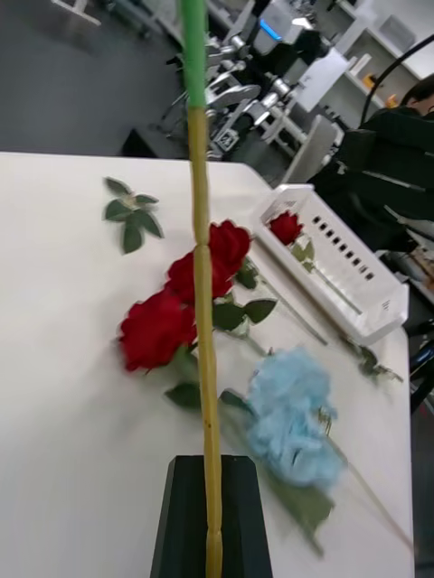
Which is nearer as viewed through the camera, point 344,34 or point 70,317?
point 70,317

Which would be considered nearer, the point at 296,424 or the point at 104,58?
the point at 296,424

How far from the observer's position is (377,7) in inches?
183.69

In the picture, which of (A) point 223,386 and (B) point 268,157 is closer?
(A) point 223,386

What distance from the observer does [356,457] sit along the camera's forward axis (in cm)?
50.0

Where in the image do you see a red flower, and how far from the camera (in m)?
[287, 226], 0.782 m

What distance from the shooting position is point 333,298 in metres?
0.817

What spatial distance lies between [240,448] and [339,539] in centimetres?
15.1

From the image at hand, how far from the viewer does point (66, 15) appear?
11.673 feet

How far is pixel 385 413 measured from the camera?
0.643 metres

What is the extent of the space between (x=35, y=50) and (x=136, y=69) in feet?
4.726

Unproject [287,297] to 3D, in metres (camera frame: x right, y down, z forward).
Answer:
(0.140, 0.016, 0.692)

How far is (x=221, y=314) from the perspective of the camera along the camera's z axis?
1.520ft

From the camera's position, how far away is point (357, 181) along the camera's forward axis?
0.289 metres

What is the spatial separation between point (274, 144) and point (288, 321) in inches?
212.98

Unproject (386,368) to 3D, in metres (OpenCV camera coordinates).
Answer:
(0.363, 0.169, 0.747)

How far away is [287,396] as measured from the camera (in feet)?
1.265

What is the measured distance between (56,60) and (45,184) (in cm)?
298.3
